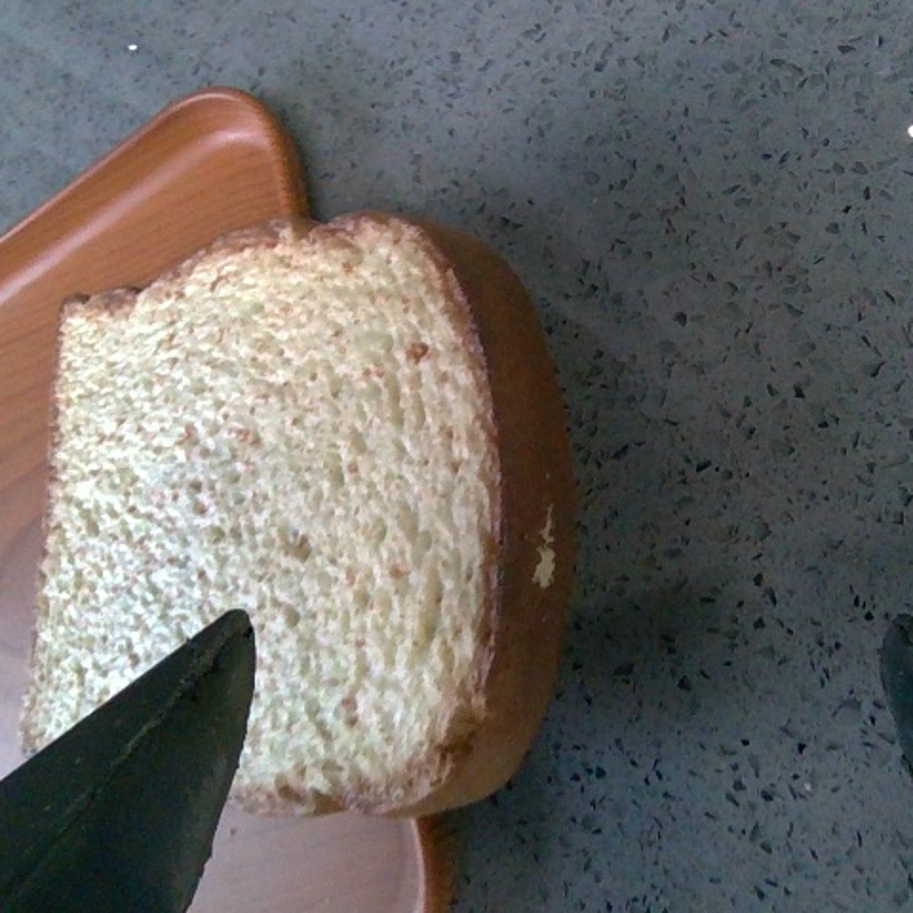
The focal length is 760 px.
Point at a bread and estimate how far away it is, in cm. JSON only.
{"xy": [309, 428], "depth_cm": 13.4}
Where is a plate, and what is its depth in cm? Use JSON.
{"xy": [208, 170], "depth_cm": 20.4}
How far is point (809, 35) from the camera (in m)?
0.140
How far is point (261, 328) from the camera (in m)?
0.145
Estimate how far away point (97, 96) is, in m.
0.240
